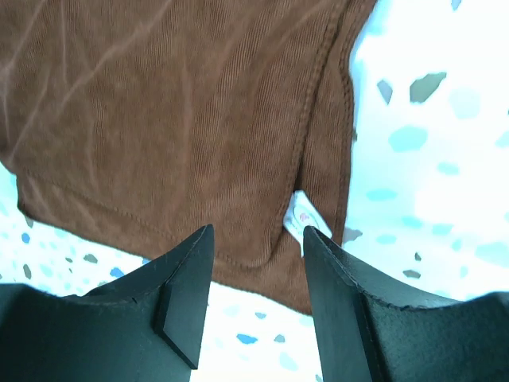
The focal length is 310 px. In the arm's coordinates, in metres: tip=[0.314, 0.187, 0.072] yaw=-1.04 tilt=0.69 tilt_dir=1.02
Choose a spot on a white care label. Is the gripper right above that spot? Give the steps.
White care label: at (301, 215)
Spot straight below the gripper: (289, 201)
Error right in the image ≈ 0.007 m
Error up in the image ≈ -0.009 m
Image right, in the arm's axes = (cos(yaw), sin(yaw)) = (cos(-1.04), sin(-1.04)) = (0.506, -0.862)
Image up, in the arm's axes = (-sin(yaw), cos(yaw)) = (0.862, 0.506)
Move = error right × image right + error up × image up = 0.007 × (0.506, -0.862) + (-0.009) × (0.862, 0.506) = (-0.004, -0.011) m
New position = tip + move = (0.314, 0.187) + (-0.004, -0.011) = (0.310, 0.176) m
Distance to move = √((-0.004)² + (-0.011)²) = 0.012 m
Lined up (within 0.02 m)? 0.012 < 0.02, so yes
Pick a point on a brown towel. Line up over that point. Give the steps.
Brown towel: at (160, 118)
Spot straight below the gripper: (289, 201)
Error right in the image ≈ -0.094 m
Error up in the image ≈ 0.049 m
Image right, in the arm's axes = (cos(yaw), sin(yaw)) = (cos(-1.04), sin(-1.04)) = (0.506, -0.862)
Image up, in the arm's axes = (-sin(yaw), cos(yaw)) = (0.862, 0.506)
Move = error right × image right + error up × image up = -0.094 × (0.506, -0.862) + 0.049 × (0.862, 0.506) = (-0.005, 0.106) m
New position = tip + move = (0.314, 0.187) + (-0.005, 0.106) = (0.309, 0.293) m
Distance to move = √((-0.005)² + 0.106²) = 0.106 m
Lined up already (within 0.02 m)? 0.106 ≥ 0.02, so no
